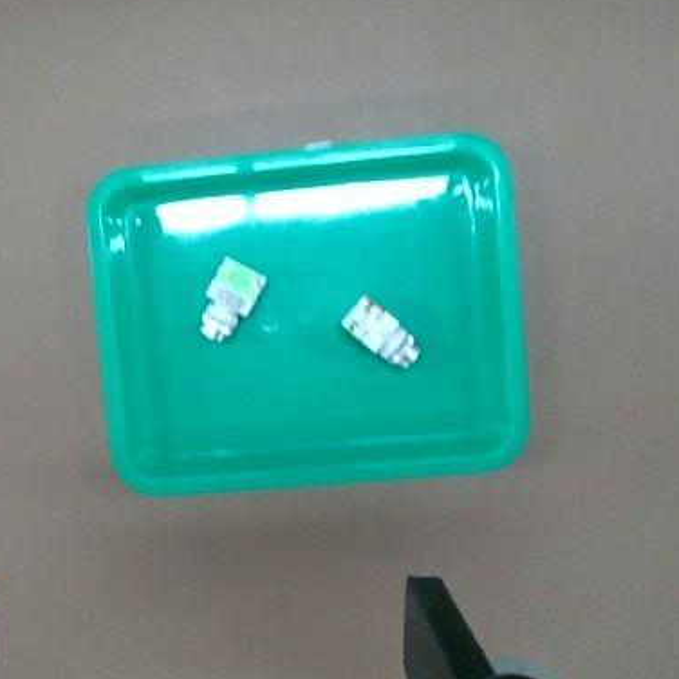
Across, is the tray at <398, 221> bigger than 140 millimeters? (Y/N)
Y
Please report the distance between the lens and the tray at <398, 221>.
The camera is 566 millimeters from the tray at <398, 221>.
